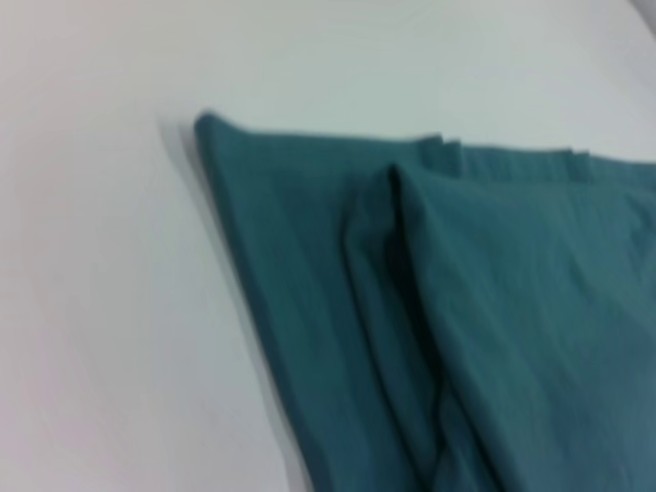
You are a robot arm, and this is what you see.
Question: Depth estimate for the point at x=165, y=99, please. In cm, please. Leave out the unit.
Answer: 27.6

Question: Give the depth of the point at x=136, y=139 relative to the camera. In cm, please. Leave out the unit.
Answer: 25.7

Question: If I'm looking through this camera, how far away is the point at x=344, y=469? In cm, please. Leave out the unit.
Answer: 24.2

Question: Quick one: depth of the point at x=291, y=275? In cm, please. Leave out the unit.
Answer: 27.3

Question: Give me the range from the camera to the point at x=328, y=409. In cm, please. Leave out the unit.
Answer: 25.2

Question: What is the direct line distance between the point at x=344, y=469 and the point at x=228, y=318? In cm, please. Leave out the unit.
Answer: 7.4

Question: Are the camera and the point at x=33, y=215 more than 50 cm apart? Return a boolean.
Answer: False

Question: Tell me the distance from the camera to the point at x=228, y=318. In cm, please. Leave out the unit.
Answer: 24.6

